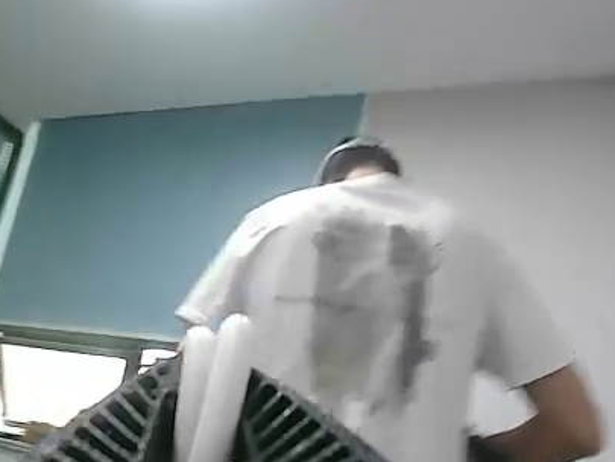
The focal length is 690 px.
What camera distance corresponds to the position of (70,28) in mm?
2571

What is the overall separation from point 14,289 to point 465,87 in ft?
6.793

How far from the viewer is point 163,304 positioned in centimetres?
262.1

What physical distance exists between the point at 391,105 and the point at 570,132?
60.9 centimetres

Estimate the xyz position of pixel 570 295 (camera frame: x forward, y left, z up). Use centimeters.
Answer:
(200.6, -73.5, -18.3)

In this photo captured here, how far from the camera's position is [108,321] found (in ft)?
8.847

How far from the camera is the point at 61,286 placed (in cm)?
287.1

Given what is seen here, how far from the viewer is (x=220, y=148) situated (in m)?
2.804

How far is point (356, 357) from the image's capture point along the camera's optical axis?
863mm

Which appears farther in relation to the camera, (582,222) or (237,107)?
(237,107)

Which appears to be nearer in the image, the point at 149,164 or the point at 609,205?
the point at 609,205

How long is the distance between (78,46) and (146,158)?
0.541 m

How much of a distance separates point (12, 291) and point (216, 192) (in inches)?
42.35

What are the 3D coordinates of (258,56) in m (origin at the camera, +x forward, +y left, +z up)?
(2.505, 0.177, 0.630)

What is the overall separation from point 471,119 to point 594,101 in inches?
14.34

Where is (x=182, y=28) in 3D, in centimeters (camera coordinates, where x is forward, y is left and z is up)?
(244.4, 44.4, 72.2)

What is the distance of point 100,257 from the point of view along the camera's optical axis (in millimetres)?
2836

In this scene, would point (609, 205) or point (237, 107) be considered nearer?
point (609, 205)

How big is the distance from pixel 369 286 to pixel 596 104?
5.261 feet

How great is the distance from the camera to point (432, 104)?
243.5 cm

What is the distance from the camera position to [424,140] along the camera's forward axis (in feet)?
7.865
